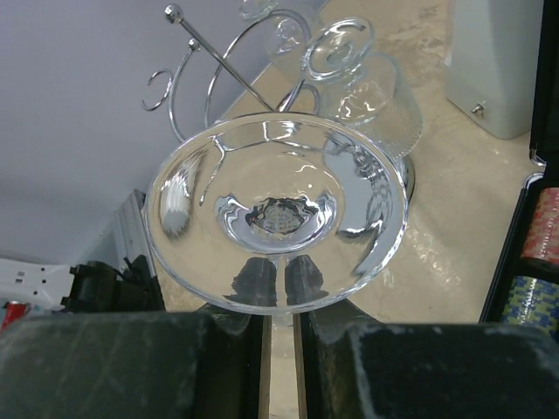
Checking: how far is the spot at pixel [233, 243] from my camera right now?
Options: 93 mm | 57 mm
93 mm
How far off is the spot at pixel [58, 256] from whoever took this picture?
Options: 3970 mm | 842 mm | 1828 mm | 8621 mm
842 mm
Is the spot at pixel [269, 174] nearer the camera than the spot at pixel [30, 177], or is it the reverse?
Options: the spot at pixel [269, 174] | the spot at pixel [30, 177]
the spot at pixel [269, 174]
the depth at the spot at pixel [46, 248]?
Options: 1441 mm | 814 mm | 4521 mm | 2553 mm
814 mm
Straight-line distance, the spot at pixel [524, 250] to the spot at pixel [58, 256]?
Options: 2054 mm | 947 mm
947 mm
